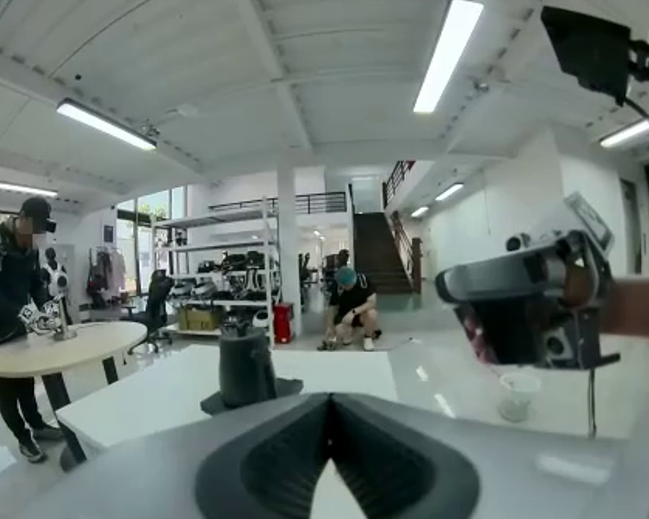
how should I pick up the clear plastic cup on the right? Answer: Grip it gently around the sides so it doesn't get crushed.
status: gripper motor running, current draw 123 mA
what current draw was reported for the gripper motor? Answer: 123 mA
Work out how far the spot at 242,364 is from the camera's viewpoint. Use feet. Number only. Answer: 1.4
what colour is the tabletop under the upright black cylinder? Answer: white
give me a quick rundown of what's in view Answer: A bright, white workshop seen past a gripper, with tables, a metal shelving rack full of gear, a staircase at the back, one person standing on the left and another crouching near the middle.
